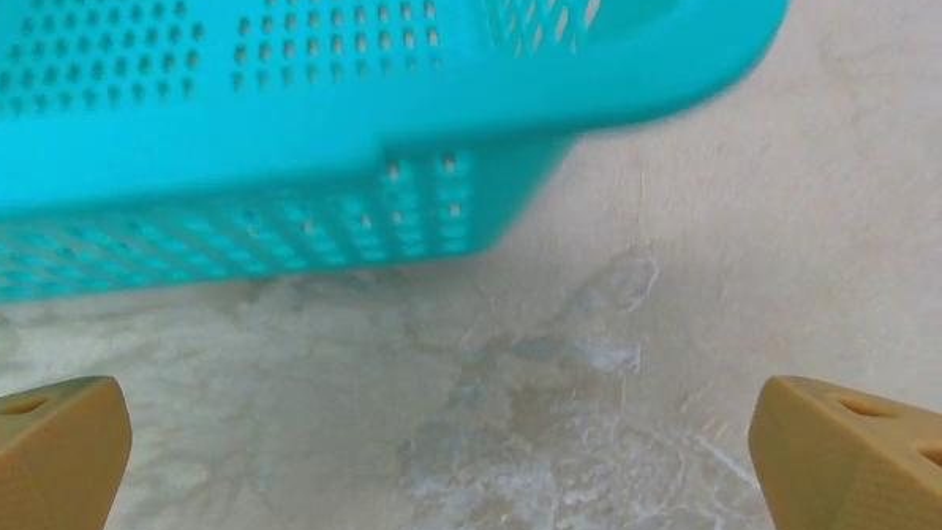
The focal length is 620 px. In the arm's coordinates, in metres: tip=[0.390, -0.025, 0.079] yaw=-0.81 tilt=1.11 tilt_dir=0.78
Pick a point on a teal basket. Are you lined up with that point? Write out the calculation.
Teal basket: at (286, 38)
Spot straight below the gripper: (449, 494)
Error right in the picture ~ -0.061 m
Error up in the picture ~ 0.155 m
Picture right, in the arm's axes = (cos(yaw), sin(yaw)) = (cos(-0.81), sin(-0.81)) = (0.689, -0.724)
Picture up, in the arm's axes = (-sin(yaw), cos(yaw)) = (0.724, 0.689)
Move = error right * picture right + error up * picture up = -0.061 * (0.689, -0.724) + 0.155 * (0.724, 0.689) = (0.070, 0.151) m
Goal = tip + move = (0.390, -0.025) + (0.070, 0.151) = (0.460, 0.126) m
Distance to move = sqrt(0.070**2 + 0.151**2) = 0.166 m
Lined up (within 0.02 m)? 0.166 >= 0.02, so no
